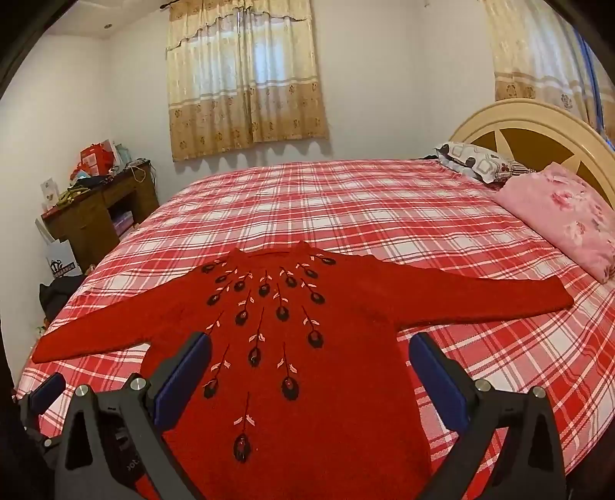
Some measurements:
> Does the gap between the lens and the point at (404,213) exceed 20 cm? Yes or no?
Yes.
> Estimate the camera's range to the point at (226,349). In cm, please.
About 28.1 cm.
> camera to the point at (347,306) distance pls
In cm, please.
About 33.3 cm.
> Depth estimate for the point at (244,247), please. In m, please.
About 0.499 m.
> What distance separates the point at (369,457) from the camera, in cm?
About 16.1 cm.
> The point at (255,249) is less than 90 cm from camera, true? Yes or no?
Yes.
